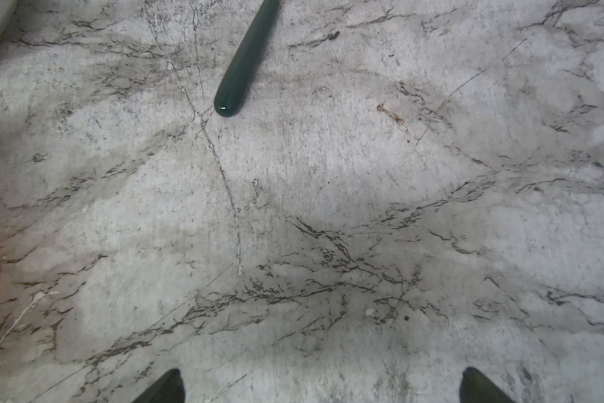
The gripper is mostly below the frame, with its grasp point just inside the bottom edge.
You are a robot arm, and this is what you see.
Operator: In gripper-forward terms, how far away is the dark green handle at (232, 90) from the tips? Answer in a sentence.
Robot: The fingertips would draw even with the dark green handle at (232, 90) after a forward move of 125 millimeters.
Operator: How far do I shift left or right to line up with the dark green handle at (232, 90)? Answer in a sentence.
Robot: Relative to the jaws, the side-to-side position of the dark green handle at (232, 90) is 56 millimeters left.
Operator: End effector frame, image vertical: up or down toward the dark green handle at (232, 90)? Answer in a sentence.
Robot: To be aimed dead at the dark green handle at (232, 90), I should move in my camera view up.
